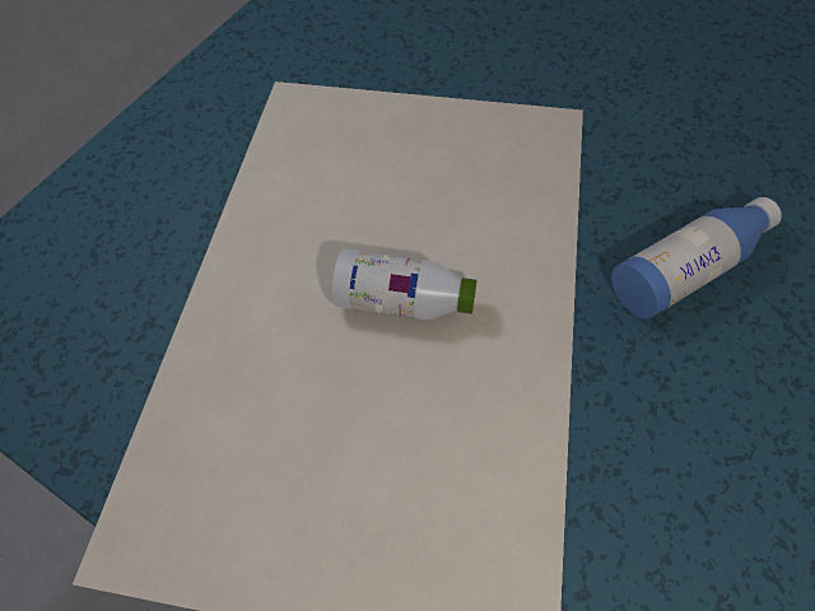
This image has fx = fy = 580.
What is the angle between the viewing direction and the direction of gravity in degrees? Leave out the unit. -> 29
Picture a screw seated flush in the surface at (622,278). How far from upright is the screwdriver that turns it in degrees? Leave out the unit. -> 90
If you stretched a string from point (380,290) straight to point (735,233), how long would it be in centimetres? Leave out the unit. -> 30.5
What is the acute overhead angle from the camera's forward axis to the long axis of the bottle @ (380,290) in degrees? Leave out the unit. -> 75
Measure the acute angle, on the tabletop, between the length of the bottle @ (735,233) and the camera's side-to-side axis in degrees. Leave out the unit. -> 31
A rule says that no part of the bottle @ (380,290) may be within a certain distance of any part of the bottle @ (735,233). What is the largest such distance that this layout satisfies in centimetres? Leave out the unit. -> 12.0
